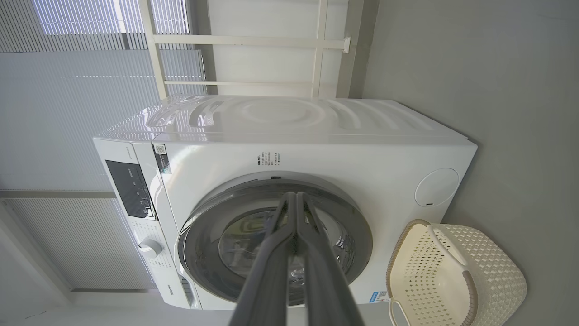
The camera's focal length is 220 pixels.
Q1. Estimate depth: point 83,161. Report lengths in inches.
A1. Point 83,161 is at a depth of 52.4 in.

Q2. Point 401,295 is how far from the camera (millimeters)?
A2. From the viewpoint of this photo, point 401,295 is 576 mm away.

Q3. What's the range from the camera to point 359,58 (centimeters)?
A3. Seen from the camera, point 359,58 lies at a depth of 102.2 cm.

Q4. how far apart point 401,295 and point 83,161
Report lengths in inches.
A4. Going straight from point 401,295 to point 83,161 covers 70.5 in.

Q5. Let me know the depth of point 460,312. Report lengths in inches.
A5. In this image, the depth of point 460,312 is roughly 20.4 in.

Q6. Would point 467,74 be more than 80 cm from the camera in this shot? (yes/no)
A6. no

